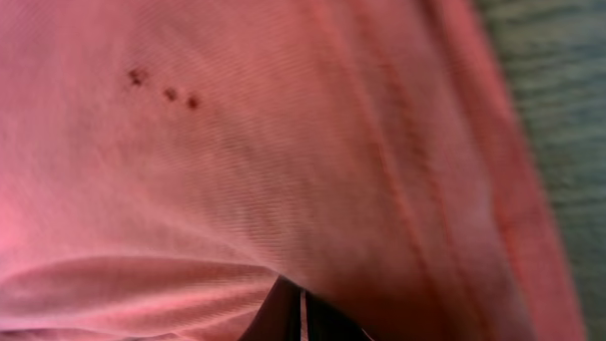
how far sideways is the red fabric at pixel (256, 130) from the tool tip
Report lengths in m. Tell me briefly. Something like 0.013 m to the left.
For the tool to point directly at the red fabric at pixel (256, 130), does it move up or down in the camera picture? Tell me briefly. In the picture, up.
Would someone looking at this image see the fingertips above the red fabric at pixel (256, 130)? No.
